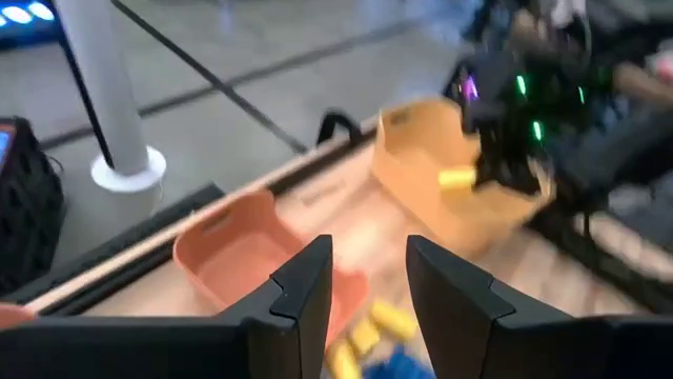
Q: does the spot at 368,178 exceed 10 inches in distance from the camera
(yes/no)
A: Yes.
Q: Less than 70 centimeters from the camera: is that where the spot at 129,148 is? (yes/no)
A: No.
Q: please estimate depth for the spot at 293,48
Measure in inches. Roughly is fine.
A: The camera is 110 inches from the spot at 293,48.
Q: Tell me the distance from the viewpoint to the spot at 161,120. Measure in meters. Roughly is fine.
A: 1.83 meters, roughly.
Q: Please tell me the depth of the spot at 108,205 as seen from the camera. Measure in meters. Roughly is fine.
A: Depth: 1.40 meters.
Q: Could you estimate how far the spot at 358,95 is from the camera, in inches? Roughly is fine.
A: It's about 98 inches away.
